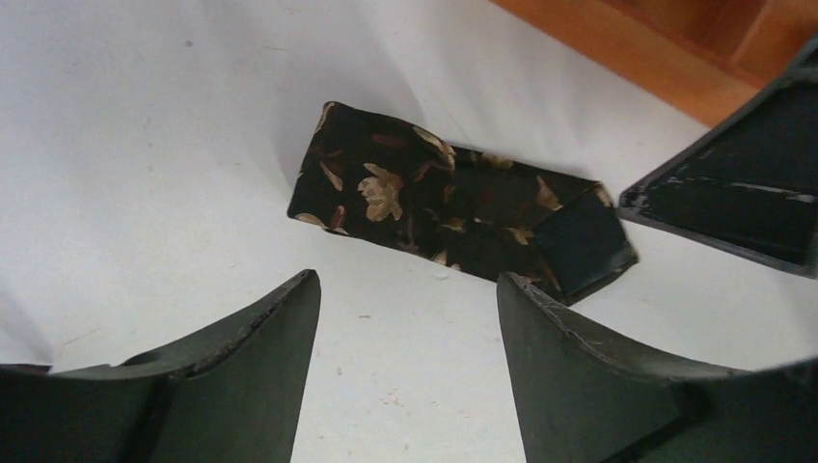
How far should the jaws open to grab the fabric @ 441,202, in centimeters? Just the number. 7.5
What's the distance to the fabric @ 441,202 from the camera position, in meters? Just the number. 0.210
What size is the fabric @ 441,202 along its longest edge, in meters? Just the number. 0.205
